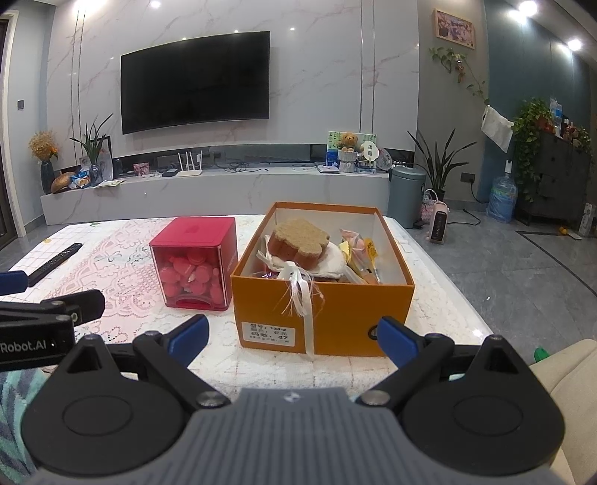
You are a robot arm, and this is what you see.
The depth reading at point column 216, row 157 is 1.97 m.
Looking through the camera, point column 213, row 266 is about 0.39 m away.
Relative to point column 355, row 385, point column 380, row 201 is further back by 1.60 m.
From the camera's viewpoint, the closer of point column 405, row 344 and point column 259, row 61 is point column 405, row 344.
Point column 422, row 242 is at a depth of 1.57 m.
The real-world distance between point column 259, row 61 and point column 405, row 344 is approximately 2.00 m.
